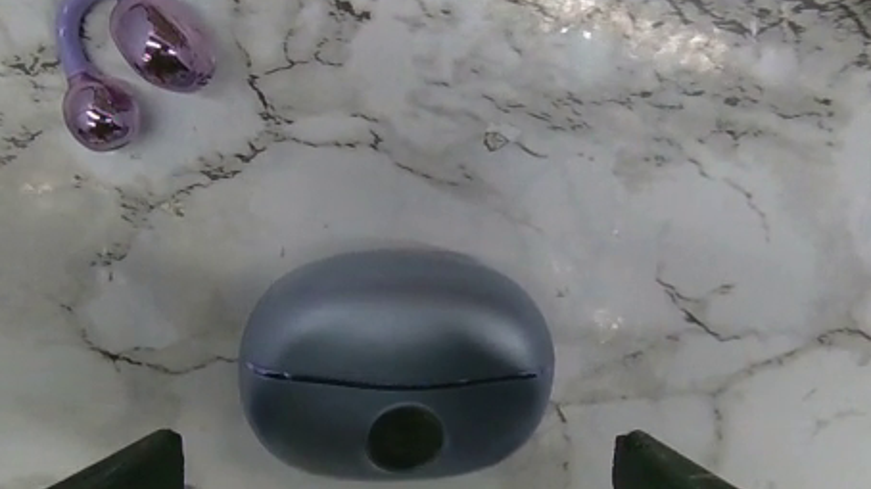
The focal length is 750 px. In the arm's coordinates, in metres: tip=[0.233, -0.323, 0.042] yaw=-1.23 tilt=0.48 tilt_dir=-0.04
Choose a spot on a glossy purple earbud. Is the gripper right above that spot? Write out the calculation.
Glossy purple earbud: pixel (160, 35)
Spot straight below the gripper: (399, 446)
Offset right in the picture ≈ -0.036 m
Offset up in the picture ≈ 0.075 m
Picture right, in the arm's axes = (cos(yaw), sin(yaw)) = (cos(-1.23), sin(-1.23)) = (0.334, -0.942)
Picture up, in the arm's axes = (-sin(yaw), cos(yaw)) = (0.942, 0.334)
Move = offset right · picture right + offset up · picture up = -0.036 · (0.334, -0.942) + 0.075 · (0.942, 0.334) = (0.059, 0.059) m
Target = tip + move = (0.233, -0.323) + (0.059, 0.059) = (0.292, -0.264) m
Distance to move = √(0.059² + 0.059²) = 0.083 m
Lined up (within 0.02 m)? 0.083 ≥ 0.02, so no
